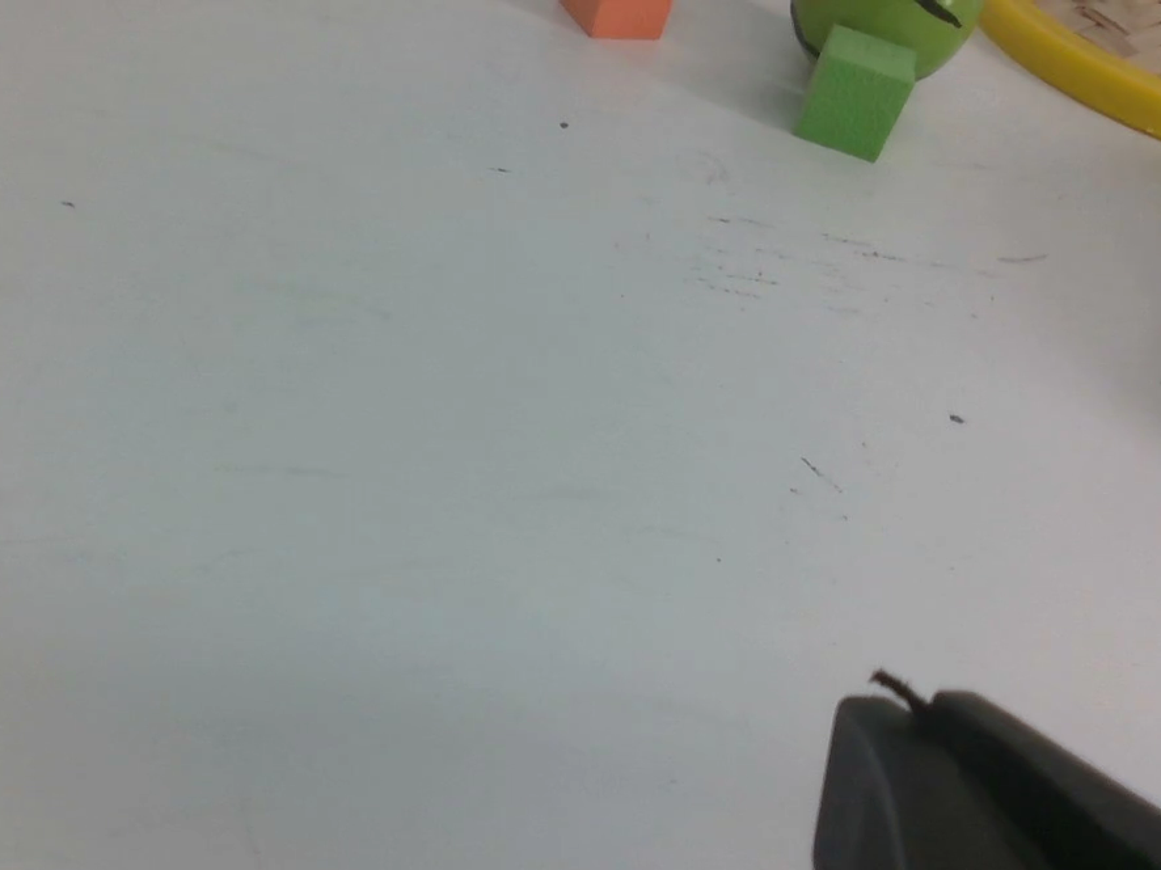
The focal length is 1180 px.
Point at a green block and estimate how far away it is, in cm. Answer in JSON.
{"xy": [865, 67], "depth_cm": 45.1}
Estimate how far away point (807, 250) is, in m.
0.41
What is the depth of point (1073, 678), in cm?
29.0
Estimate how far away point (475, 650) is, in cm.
25.9
